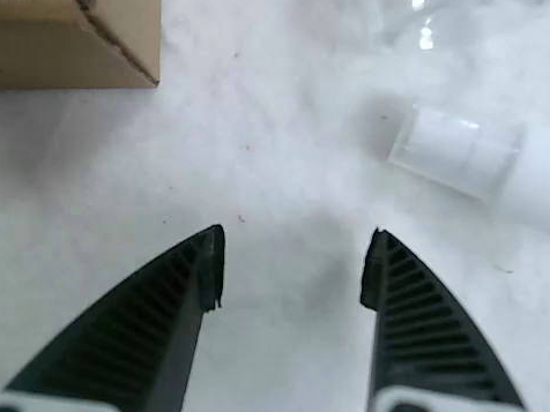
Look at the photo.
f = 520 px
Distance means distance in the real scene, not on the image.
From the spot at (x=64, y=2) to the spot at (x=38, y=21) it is 0.8 centimetres.
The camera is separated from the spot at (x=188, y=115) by 16.8 centimetres.
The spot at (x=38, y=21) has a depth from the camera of 10.7 centimetres.
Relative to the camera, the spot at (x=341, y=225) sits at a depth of 16.3 centimetres.
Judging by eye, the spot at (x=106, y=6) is 11.1 centimetres from the camera.
